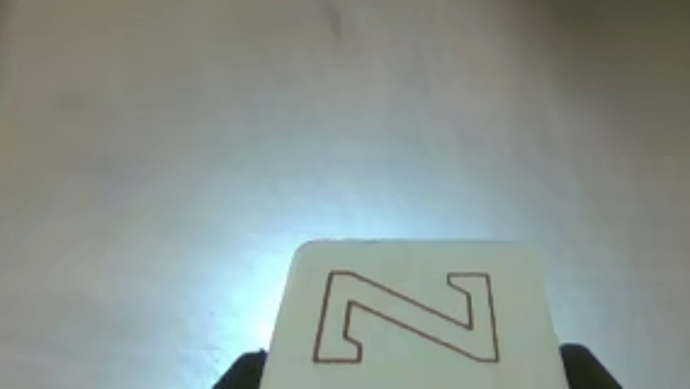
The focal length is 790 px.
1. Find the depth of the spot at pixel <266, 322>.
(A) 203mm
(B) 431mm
A
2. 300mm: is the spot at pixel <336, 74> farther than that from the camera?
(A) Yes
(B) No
B
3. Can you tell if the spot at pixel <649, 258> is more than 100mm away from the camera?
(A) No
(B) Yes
B
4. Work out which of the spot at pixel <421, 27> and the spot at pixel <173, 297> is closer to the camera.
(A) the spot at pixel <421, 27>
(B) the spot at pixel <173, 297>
A
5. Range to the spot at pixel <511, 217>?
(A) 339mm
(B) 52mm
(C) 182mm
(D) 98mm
C
